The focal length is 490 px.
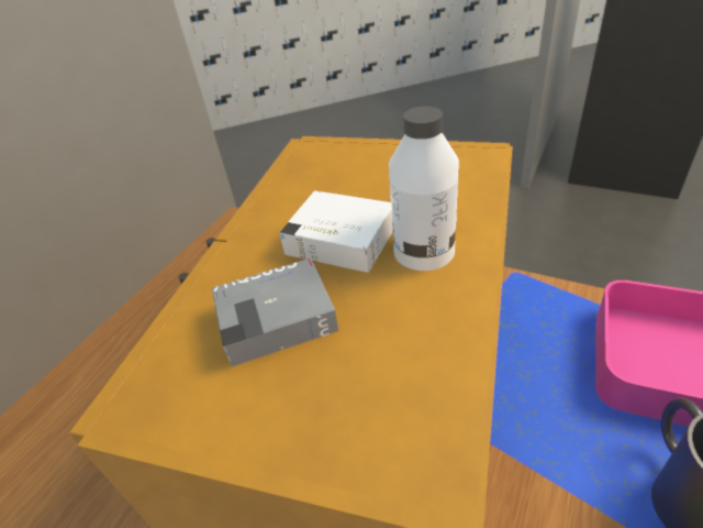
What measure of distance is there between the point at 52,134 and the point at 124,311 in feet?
0.912

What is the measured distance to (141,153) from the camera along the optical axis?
0.740 m

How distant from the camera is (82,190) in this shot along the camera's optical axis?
66.9 cm

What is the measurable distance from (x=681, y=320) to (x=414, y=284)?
0.426 meters

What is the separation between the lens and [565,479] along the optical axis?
1.648 feet

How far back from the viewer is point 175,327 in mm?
421

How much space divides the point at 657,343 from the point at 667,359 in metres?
0.024

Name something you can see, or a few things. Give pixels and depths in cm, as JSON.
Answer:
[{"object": "bottle", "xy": [423, 193], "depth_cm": 39.0}, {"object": "mug", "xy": [681, 471], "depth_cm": 42.2}, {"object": "box", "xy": [338, 230], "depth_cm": 45.4}]

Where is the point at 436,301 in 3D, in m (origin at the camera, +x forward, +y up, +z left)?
(0.412, -0.032, -0.071)

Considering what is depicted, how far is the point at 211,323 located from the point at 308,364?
3.94 inches

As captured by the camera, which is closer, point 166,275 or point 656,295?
point 656,295

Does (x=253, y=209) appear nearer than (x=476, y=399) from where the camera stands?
No

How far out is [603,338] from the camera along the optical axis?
1.900 ft

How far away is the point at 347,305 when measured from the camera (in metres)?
0.420

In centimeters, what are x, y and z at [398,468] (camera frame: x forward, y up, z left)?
(30.8, -12.7, -2.9)

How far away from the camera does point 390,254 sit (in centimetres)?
46.5

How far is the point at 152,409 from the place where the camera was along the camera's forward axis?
14.16 inches

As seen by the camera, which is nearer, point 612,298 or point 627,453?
point 627,453
